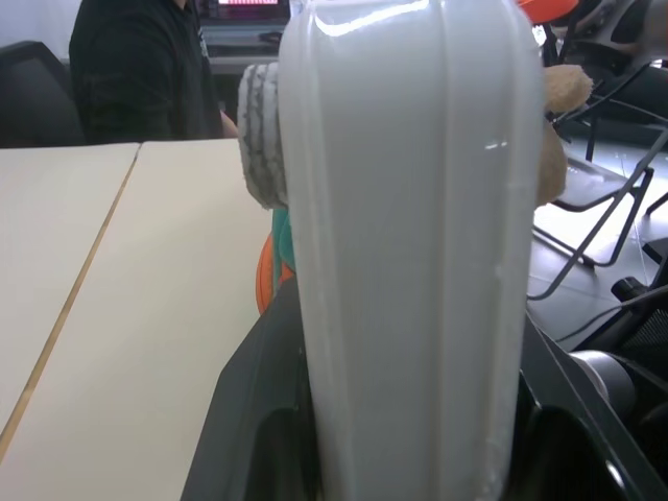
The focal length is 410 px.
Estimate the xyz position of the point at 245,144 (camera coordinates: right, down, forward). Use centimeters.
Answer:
(-1.4, -1.7, 6.4)

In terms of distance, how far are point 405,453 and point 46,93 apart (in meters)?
1.090

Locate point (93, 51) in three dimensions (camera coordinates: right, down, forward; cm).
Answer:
(-45.2, -37.8, 76.2)

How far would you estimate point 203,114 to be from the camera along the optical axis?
2.945 feet

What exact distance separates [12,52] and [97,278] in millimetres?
747

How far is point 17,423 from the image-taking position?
291 millimetres

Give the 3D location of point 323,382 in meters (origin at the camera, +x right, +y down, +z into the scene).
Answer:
(-0.002, 0.019, 0.059)

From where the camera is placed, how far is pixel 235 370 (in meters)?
0.063

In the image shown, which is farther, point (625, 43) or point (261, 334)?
point (625, 43)

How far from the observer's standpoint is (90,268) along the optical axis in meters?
0.414

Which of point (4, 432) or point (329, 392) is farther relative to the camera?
point (4, 432)

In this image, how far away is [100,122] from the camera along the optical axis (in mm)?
783

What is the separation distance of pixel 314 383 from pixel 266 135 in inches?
1.50

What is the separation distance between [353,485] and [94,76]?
0.920 meters

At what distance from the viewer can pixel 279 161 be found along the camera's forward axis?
2.51 inches

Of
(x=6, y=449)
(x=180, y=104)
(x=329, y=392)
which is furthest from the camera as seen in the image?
(x=180, y=104)

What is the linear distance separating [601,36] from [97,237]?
0.511 metres

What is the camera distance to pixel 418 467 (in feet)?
0.199

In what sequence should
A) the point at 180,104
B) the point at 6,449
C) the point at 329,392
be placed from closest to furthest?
the point at 329,392, the point at 6,449, the point at 180,104

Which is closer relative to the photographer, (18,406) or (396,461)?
(396,461)

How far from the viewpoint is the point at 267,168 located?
6.4cm

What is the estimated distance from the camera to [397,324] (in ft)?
0.194
